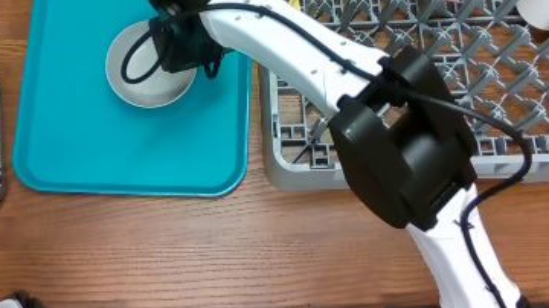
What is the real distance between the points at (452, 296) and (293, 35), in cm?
30.1
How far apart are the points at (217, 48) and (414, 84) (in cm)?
33.9
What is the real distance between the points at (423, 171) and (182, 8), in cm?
25.9
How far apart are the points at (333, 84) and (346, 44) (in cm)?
3.9
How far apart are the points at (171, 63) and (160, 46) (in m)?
0.02
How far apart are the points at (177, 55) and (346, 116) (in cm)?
33.8
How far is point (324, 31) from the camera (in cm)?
56.6
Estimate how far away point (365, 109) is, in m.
0.51
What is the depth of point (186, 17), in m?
0.65
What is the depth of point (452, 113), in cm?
53.5
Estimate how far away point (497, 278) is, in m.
0.64
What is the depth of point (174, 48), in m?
0.81
